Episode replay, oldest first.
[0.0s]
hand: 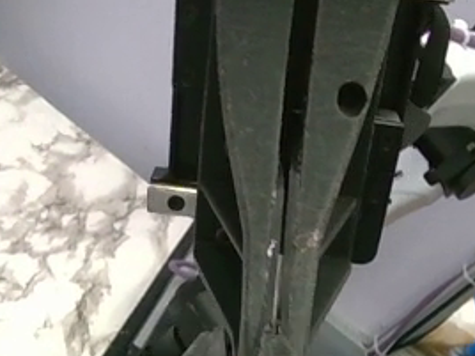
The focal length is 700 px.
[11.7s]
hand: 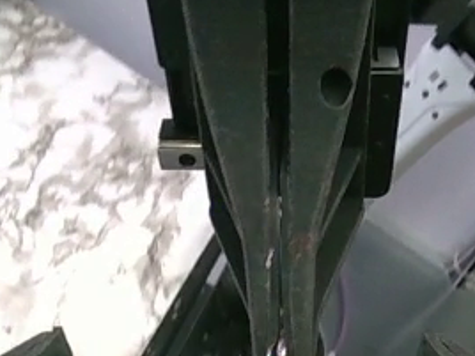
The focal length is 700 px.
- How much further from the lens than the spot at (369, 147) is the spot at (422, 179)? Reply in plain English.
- About 67.7 cm.
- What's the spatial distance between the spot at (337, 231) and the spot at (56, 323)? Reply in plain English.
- It's about 45.3 cm.
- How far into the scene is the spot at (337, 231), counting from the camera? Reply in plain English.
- The depth is 21.5 cm.
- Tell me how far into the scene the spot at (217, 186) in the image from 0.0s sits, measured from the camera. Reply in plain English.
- The depth is 20.5 cm.
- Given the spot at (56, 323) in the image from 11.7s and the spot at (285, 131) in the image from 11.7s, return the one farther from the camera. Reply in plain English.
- The spot at (56, 323) in the image from 11.7s is deeper.
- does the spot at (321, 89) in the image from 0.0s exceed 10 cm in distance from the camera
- Yes.
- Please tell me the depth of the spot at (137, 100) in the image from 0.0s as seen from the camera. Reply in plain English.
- I'd say 90.4 cm.
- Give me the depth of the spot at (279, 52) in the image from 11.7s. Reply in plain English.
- Maybe 18.1 cm.
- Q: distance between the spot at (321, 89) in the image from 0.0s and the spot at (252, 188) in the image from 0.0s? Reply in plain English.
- Roughly 3.2 cm in a straight line.
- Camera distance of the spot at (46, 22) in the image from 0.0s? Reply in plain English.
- The depth is 89.1 cm.
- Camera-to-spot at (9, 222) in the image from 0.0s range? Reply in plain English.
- It's about 71.1 cm away.
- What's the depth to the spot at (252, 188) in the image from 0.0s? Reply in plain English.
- Around 17.5 cm.
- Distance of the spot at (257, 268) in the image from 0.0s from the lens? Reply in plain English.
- That's 16.6 cm.
